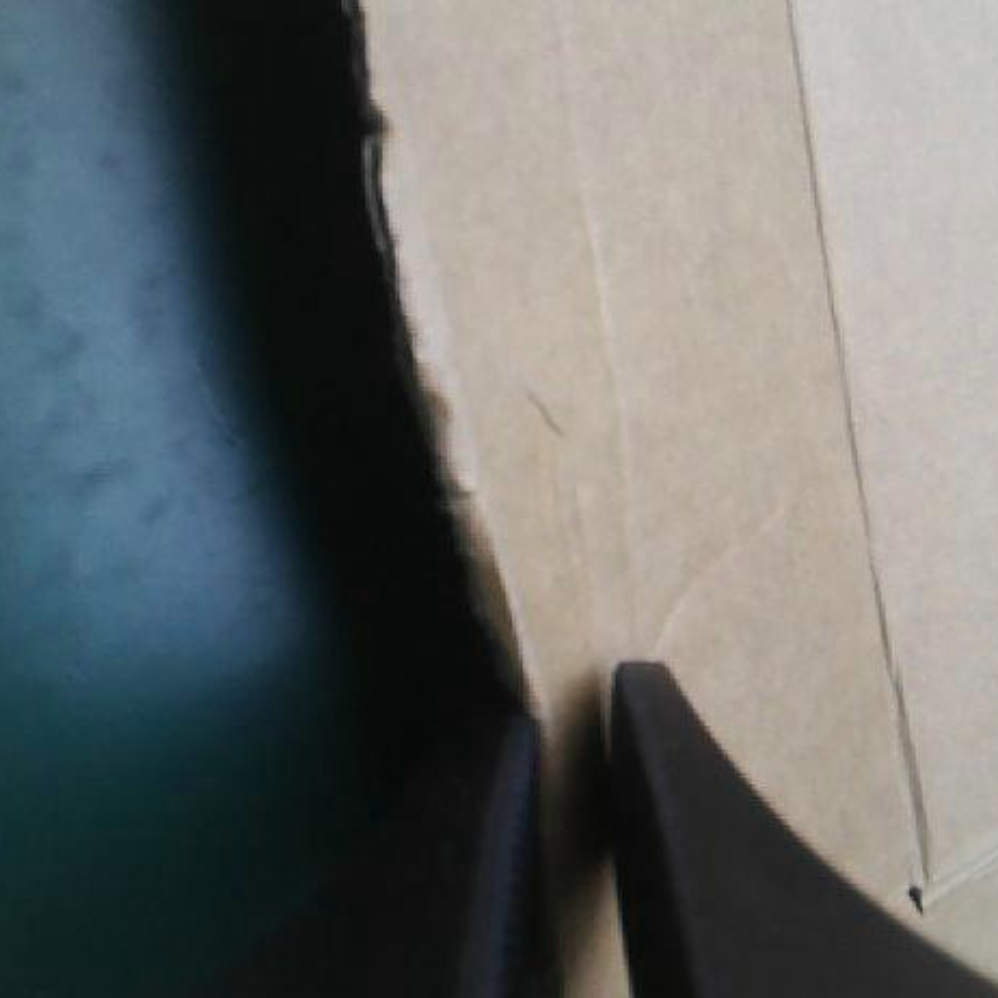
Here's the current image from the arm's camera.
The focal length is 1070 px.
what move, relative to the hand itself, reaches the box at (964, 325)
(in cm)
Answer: 7.2 centimeters to the right, then 2.6 centimeters up, then 9.1 centimeters forward
